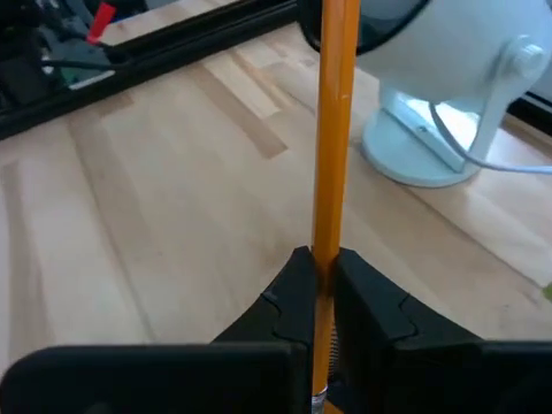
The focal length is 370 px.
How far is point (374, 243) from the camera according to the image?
26.6 cm

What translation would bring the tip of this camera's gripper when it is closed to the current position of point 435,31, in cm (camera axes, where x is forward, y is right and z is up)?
(6.2, 5.9, 10.0)

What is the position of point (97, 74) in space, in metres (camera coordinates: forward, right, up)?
(0.418, -0.196, 0.146)

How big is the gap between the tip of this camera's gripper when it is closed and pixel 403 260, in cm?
16.3

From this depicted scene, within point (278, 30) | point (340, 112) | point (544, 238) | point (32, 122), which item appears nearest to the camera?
point (340, 112)

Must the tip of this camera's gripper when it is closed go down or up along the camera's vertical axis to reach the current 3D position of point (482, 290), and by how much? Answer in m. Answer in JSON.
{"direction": "down", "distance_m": 0.036}

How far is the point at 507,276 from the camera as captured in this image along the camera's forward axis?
0.777 ft

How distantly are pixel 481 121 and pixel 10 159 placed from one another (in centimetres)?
42.0

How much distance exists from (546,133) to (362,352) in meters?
0.333

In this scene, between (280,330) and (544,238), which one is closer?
(280,330)

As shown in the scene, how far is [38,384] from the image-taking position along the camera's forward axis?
35mm

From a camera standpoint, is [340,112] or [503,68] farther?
[503,68]

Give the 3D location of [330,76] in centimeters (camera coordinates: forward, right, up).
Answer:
(8.3, 1.2, 2.9)

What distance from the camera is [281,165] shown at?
328 millimetres

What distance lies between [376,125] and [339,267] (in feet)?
0.854

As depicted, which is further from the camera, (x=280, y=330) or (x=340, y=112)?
(x=340, y=112)

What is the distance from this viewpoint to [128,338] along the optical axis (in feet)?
0.808

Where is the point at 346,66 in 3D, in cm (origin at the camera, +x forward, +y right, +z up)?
(8.2, 1.6, 3.1)

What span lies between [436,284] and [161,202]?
0.221 meters

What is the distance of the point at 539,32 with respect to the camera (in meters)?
0.208

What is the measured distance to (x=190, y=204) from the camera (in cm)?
31.2

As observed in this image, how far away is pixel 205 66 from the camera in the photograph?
44.6cm

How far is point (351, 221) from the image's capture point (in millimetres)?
280

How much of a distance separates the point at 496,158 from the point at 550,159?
42mm

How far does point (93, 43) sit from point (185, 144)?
188 millimetres

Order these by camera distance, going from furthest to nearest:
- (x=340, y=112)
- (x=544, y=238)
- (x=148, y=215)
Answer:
(x=148, y=215) > (x=544, y=238) > (x=340, y=112)

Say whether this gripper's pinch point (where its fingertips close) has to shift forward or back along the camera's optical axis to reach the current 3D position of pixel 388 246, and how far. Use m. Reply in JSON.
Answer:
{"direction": "forward", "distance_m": 0.154}
